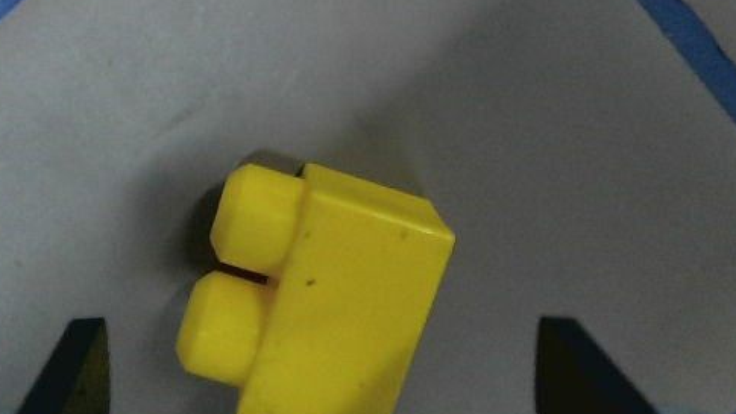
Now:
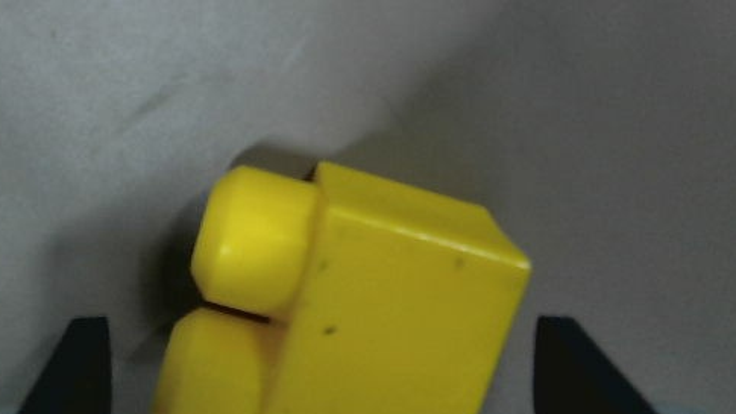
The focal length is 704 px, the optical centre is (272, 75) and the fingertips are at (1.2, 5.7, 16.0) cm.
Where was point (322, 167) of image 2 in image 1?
[308, 167]
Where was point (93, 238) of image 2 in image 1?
[134, 217]
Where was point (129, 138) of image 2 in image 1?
[164, 141]
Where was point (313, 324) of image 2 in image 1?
[299, 277]
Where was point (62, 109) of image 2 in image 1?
[114, 119]
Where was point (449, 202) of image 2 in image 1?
[402, 194]
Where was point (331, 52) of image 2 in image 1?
[317, 80]
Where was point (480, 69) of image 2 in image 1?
[426, 96]
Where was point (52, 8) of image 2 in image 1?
[110, 43]
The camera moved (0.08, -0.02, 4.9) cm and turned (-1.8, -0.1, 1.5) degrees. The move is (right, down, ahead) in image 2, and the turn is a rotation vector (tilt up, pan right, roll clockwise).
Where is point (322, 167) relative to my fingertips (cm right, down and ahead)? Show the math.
Same point in image 1: (308, 167)
Lens distortion: small
Corrected for the turn = (308, 167) rotated by (1.8, 0.1, -1.5) degrees = (311, 144)
Disparity in y = 144 - 167 = -23 px
Pixels from centre = 144 - 75 = 69 px
Depth = (focal length * move down - pixels from centre * move ahead) / disparity = (704 * (-0.02) - 69 * 4.9) / (-23) = (-14.08 - 338.1) / (-23) = -352.18 / (-23) = 15.3 cm
Right of the camera = (x - centre x) * depth / focal length = (322 - 272) * 15.3 / 704 = 1.1 cm
Down from the camera = (y - centre y) * depth / focal length = (167 - 75) * 15.3 / 704 = 2.0 cm
From the fingertips = (right, down, depth) - fingertips = (1.1, 2.0, 15.3) - (1.2, 5.7, 16.0) = (-0.1, -3.7, -0.7) cm
If I closed now, would that point be between the fingertips? no
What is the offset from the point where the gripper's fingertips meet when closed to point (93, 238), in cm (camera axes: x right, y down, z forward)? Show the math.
Same point in image 1: (134, 217)
Lens distortion: small
Corrected for the turn = (134, 217) rotated by (1.8, 0.1, -1.5) degrees = (140, 198)
Disparity in x = 140 - 93 = 47 px
Pixels from centre = 140 - 272 = -132 px
Depth = (focal length * move right - pixels from centre * move ahead) / disparity = (704 * 0.08 - (-132) * 4.9) / 47 = (56.32 - (-646.8)) / 47 = 703.12 / 47 = 15.0 cm
Right of the camera = (x - centre x) * depth / focal length = (93 - 272) * 15.0 / 704 = -3.8 cm
Down from the camera = (y - centre y) * depth / focal length = (238 - 75) * 15.0 / 704 = 3.5 cm
From the fingertips = (right, down, depth) - fingertips = (-3.8, 3.5, 15.0) - (1.2, 5.7, 16.0) = (-5.0, -2.2, -1.0) cm
If I closed now, would that point be between the fingertips? no
